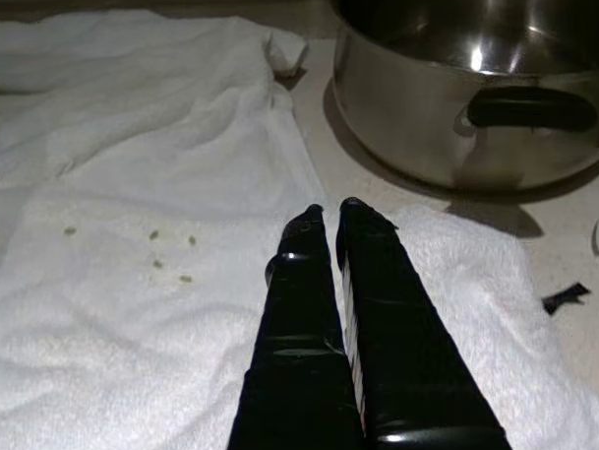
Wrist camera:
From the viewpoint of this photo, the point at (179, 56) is 23.8 in away.
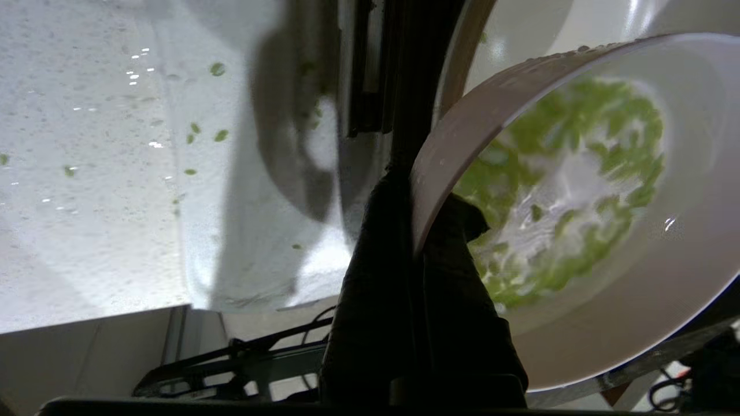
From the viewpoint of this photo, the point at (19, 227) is 11.1 in away.
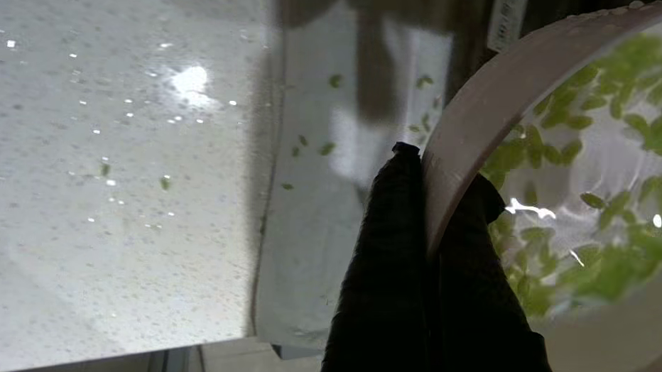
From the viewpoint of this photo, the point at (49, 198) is 12.3 in away.
